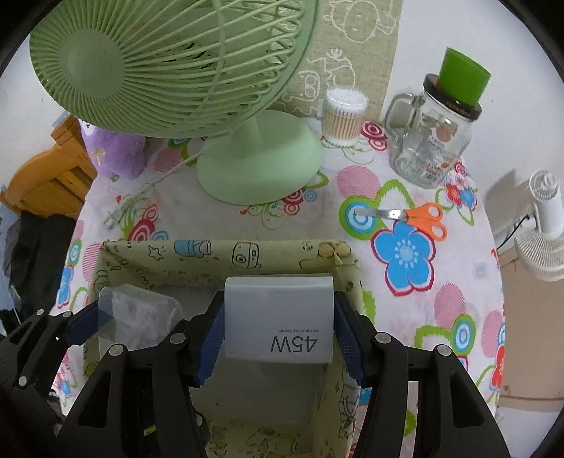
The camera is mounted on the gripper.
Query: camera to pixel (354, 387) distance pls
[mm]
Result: 88 mm
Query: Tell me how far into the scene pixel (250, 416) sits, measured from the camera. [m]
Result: 0.155 m
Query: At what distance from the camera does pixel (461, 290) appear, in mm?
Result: 187 mm
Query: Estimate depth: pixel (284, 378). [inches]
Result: 6.7 in
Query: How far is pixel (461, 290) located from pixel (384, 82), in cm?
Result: 30.9 cm
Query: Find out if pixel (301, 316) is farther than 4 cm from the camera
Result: yes
